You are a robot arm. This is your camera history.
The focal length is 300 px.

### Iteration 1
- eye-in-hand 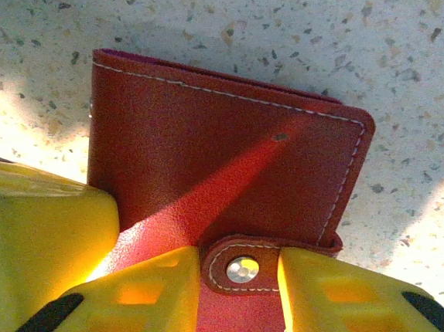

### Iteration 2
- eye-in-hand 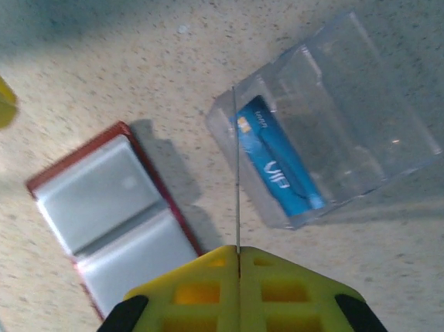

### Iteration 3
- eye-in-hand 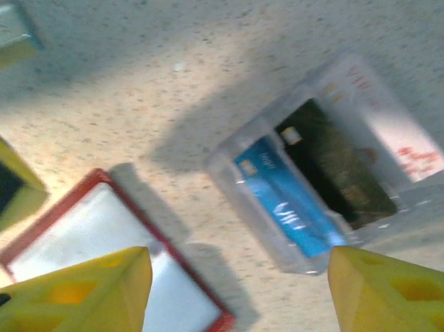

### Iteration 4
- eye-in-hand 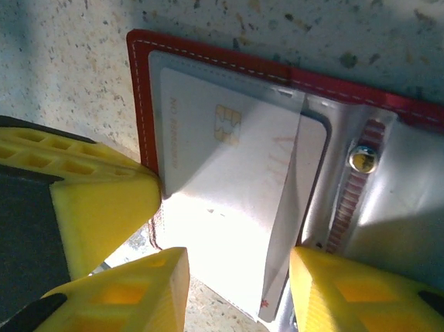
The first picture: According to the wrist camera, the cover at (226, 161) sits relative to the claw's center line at 3 cm up.
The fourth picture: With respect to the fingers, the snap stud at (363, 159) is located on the right.
